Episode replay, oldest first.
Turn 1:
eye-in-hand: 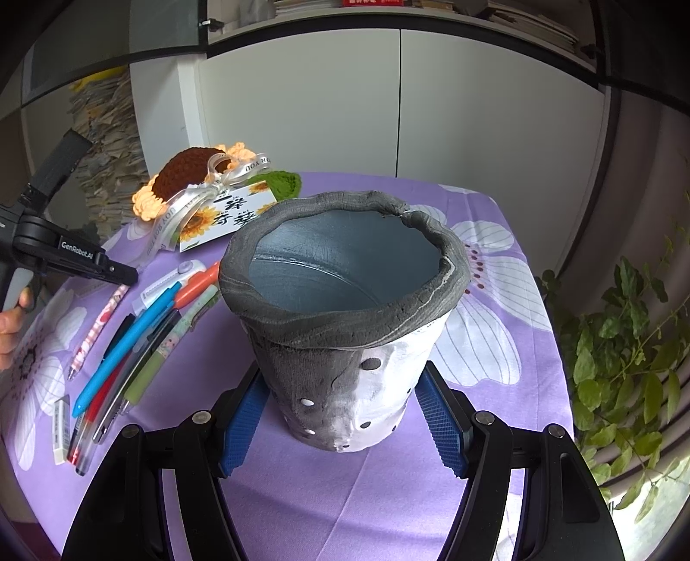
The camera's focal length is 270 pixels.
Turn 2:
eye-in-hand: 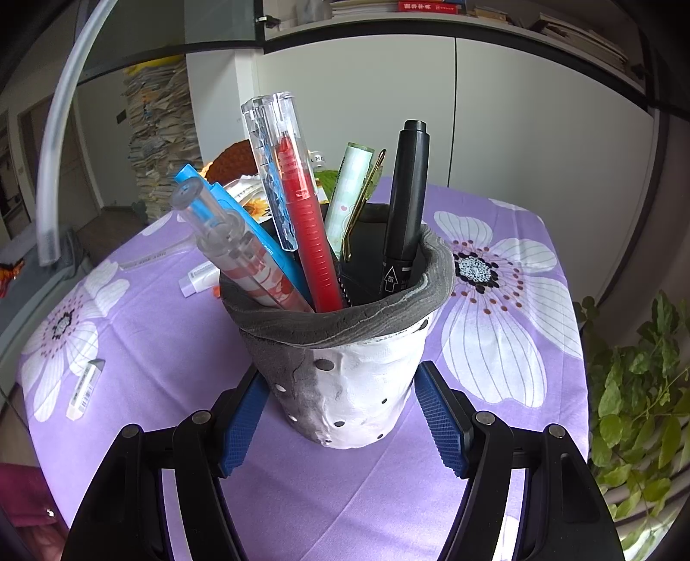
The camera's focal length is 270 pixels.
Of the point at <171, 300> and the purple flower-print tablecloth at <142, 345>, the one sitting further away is the point at <171, 300>.
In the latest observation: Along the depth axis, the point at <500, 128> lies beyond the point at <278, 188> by 33.2 cm.
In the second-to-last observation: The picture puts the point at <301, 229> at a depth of 9.8 cm.
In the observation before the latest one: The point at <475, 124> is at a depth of 43.9 cm.
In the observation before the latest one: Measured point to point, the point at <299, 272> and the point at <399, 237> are 4.2 cm apart.
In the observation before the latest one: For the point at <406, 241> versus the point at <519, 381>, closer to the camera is the point at <406, 241>.
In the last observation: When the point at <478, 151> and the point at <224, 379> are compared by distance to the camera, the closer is the point at <224, 379>.
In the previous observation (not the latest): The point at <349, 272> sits 11.1 cm from the camera.
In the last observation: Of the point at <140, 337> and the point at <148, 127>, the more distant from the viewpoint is the point at <148, 127>.
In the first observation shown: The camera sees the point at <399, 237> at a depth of 9.5 cm.
